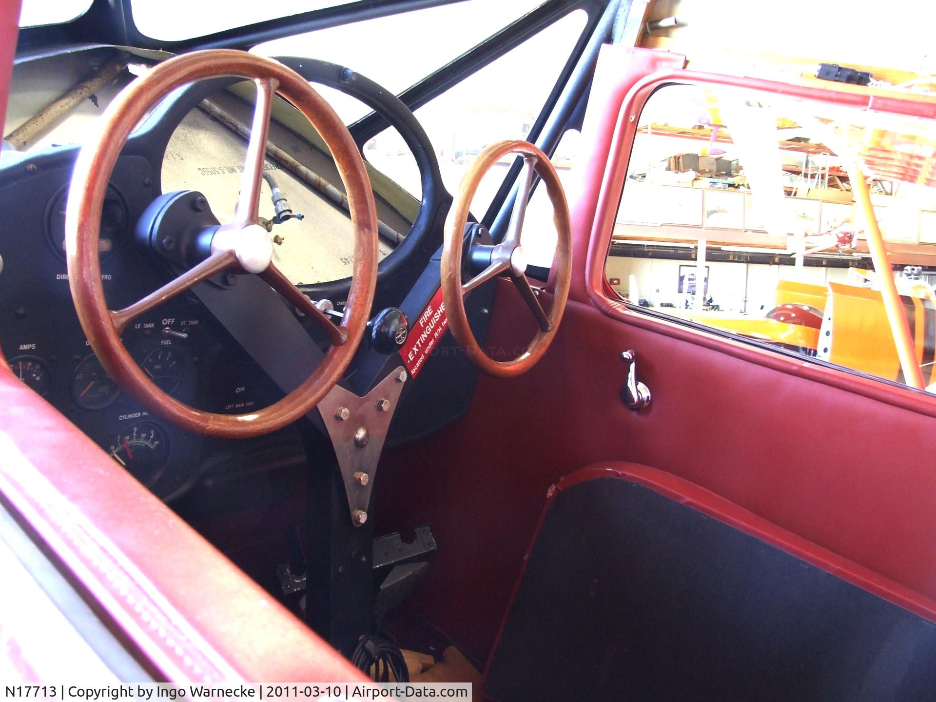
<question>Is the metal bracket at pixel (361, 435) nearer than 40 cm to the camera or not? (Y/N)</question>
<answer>N</answer>
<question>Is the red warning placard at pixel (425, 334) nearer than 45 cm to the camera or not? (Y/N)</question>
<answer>N</answer>
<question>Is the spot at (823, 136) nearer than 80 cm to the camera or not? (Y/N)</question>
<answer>N</answer>
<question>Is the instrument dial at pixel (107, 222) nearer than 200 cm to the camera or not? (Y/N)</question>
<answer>Y</answer>
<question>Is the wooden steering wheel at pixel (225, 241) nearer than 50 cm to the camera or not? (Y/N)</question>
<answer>N</answer>
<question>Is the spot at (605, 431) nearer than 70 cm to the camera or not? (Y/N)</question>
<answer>N</answer>
